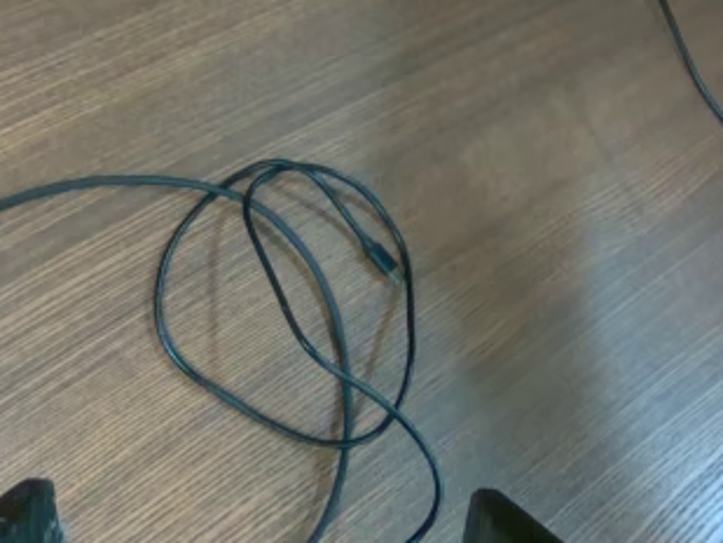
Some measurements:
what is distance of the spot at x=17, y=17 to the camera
About 35.1cm.
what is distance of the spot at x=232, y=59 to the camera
About 39.3cm.
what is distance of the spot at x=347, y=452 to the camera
About 35.9cm.
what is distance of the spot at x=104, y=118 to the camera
About 35.5cm.
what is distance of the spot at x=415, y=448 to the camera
About 37.5cm.
